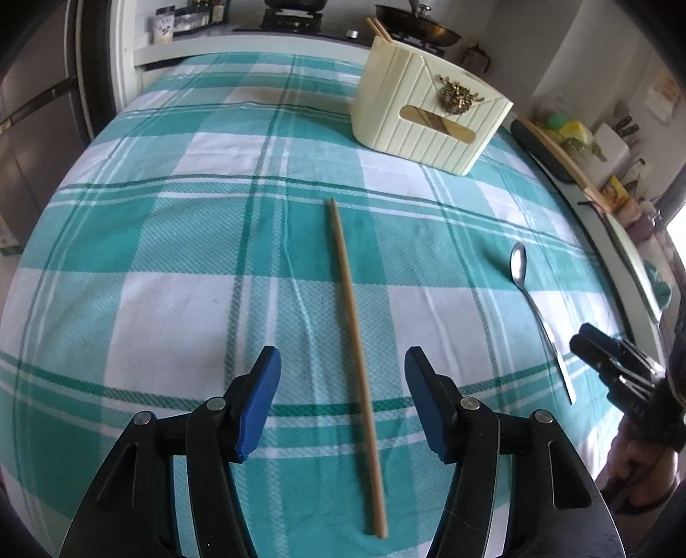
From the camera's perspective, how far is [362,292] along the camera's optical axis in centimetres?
17.2

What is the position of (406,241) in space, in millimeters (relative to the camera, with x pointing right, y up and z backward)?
(53, 34, -208)

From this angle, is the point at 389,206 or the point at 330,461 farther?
the point at 389,206

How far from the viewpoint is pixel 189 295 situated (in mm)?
139

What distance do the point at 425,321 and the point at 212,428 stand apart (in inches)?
5.74

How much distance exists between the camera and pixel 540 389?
6.55 inches

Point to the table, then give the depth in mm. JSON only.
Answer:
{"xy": [171, 240], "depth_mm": 153}

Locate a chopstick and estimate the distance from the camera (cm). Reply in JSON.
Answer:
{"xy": [353, 340], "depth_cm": 15.2}

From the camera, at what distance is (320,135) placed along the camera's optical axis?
262 millimetres

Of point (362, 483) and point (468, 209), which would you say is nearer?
point (362, 483)

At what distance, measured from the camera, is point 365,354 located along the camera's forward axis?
0.150 m

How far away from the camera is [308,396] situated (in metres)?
0.130

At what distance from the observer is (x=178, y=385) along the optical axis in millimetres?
113

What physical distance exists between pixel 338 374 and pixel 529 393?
6.34 inches

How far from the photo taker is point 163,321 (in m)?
0.127

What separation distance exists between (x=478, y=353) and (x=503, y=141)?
602mm

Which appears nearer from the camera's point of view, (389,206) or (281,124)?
(389,206)

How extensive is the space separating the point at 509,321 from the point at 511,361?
0.038 m

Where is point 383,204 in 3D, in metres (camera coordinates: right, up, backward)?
(0.038, 0.070, -0.224)
